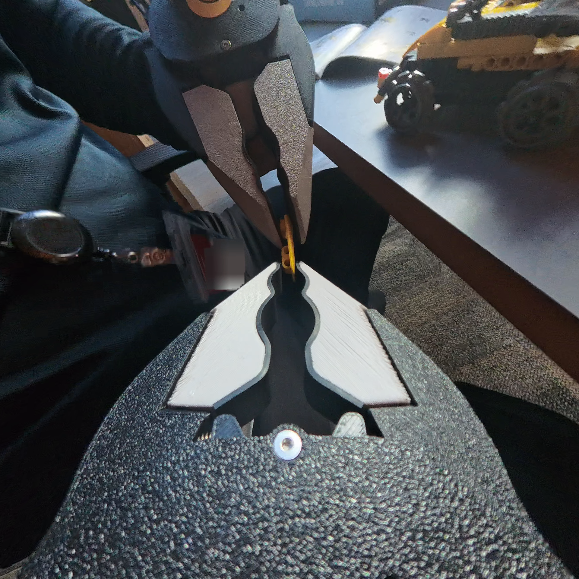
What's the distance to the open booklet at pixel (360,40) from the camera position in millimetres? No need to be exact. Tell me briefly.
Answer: 299 mm.
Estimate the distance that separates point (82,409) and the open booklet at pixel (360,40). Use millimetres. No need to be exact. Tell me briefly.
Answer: 463 mm or so.
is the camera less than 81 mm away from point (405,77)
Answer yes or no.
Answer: no
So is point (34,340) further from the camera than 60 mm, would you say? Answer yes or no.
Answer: yes
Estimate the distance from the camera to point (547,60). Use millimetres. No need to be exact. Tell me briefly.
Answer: Around 135 mm.
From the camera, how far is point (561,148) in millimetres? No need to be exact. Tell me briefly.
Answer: The camera is 144 mm from point (561,148).
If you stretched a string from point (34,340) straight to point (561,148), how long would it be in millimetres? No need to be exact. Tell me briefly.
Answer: They're about 328 mm apart.
